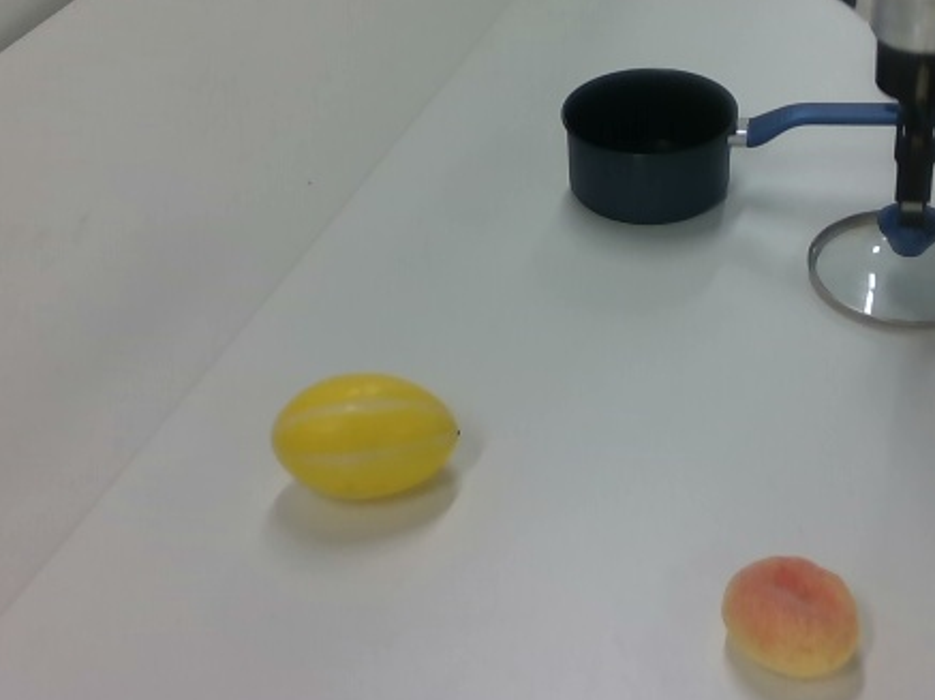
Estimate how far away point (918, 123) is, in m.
1.031
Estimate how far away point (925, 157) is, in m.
1.012
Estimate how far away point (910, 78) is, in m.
1.006
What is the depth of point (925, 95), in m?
1.011
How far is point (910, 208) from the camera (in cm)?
106.7
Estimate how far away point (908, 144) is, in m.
1.013
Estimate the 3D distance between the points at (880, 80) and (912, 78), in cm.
3.3
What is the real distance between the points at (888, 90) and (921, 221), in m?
0.121
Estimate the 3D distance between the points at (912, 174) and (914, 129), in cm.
3.6
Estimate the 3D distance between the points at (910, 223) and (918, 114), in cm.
10.0
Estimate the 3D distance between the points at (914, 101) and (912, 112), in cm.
1.0
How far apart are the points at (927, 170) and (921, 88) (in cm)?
6.3
